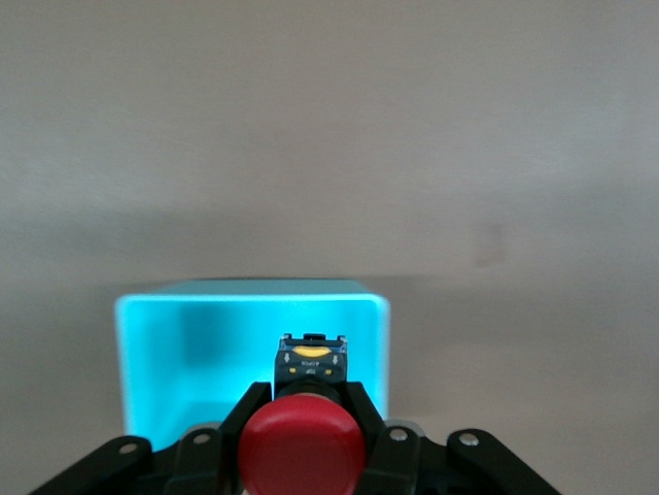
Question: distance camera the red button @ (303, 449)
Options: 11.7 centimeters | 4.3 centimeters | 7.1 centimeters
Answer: 11.7 centimeters

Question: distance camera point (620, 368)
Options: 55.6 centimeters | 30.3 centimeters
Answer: 30.3 centimeters

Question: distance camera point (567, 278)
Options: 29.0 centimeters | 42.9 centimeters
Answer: 29.0 centimeters

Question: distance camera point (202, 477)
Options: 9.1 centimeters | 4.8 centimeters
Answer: 9.1 centimeters

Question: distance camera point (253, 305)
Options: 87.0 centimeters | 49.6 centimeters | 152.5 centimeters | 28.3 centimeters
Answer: 28.3 centimeters

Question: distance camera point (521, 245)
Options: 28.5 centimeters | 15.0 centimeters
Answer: 28.5 centimeters

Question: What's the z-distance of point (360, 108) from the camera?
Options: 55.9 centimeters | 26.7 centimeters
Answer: 26.7 centimeters

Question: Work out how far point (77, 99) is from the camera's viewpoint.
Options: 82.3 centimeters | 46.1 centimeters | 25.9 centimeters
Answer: 25.9 centimeters

